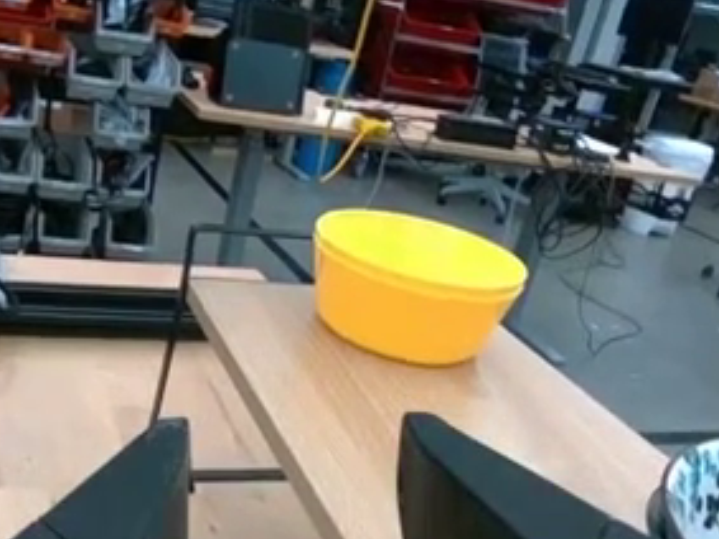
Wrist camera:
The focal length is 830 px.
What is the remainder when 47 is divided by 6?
The remainder is 5
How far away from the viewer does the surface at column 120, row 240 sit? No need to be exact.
2466 millimetres
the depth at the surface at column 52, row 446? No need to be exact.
527 millimetres
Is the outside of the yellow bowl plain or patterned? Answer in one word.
Plain
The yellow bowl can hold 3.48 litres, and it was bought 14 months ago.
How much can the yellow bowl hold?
3.48 litres
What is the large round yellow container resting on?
It is resting on a light wooden board or tabletop.
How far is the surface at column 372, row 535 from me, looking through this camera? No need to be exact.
297 millimetres
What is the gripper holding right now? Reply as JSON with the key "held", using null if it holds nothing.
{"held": null}
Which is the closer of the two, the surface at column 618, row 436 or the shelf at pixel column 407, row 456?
the shelf at pixel column 407, row 456
